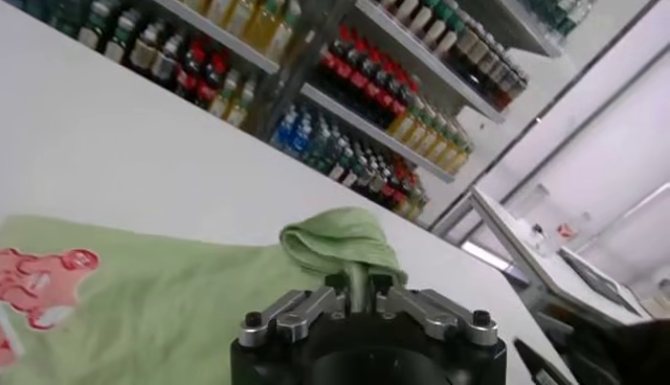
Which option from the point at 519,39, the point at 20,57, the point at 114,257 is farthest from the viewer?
the point at 519,39

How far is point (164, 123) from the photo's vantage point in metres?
0.417

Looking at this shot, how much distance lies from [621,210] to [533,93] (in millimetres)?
2064

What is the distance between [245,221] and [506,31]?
1716 millimetres

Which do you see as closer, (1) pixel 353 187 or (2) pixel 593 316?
(2) pixel 593 316

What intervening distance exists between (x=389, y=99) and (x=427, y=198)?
0.575m

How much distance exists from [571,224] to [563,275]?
0.199 meters

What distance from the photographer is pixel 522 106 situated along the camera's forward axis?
5.137 ft

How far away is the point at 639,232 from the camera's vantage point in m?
2.989

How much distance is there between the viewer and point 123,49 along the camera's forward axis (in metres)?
1.143

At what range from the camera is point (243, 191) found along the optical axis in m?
0.418

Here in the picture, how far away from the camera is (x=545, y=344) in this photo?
692mm

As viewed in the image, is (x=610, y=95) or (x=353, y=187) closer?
(x=353, y=187)

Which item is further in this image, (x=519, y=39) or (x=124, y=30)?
(x=519, y=39)

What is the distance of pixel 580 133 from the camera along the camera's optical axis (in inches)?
95.05

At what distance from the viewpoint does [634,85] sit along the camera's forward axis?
2.249 meters

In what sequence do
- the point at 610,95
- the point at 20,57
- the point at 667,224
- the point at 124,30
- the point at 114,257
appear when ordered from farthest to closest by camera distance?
the point at 667,224
the point at 610,95
the point at 124,30
the point at 20,57
the point at 114,257

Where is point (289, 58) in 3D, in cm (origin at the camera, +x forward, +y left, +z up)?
(121.8, 16.2, 49.5)

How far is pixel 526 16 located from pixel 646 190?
7.675 ft

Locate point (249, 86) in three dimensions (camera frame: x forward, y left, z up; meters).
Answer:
(1.360, 0.338, 0.441)

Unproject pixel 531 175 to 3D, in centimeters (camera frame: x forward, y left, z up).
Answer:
(257.3, -147.0, 17.2)

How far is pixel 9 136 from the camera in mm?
272

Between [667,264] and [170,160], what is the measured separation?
4467 millimetres
